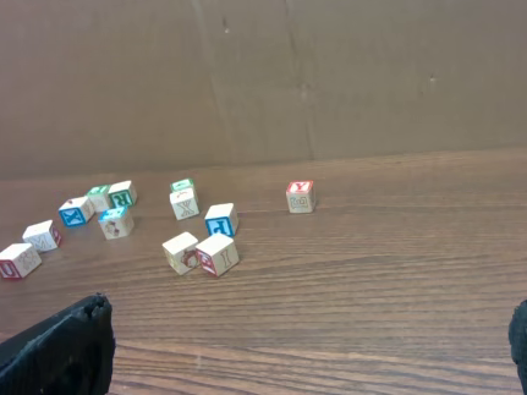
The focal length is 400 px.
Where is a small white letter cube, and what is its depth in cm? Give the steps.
Pixel: (180, 247)
Endpoints: (175, 238), (192, 268)
Span in pixels = sqrt((192 - 175)**2 + (268 - 238)**2) = 34 px
Real span ~ 3.7 cm
Depth = focal length * real span / span in pixels = 400 * 3.7 / 34 = 43.5 cm
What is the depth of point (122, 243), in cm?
50.7
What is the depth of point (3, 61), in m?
0.729
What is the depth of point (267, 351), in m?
0.320
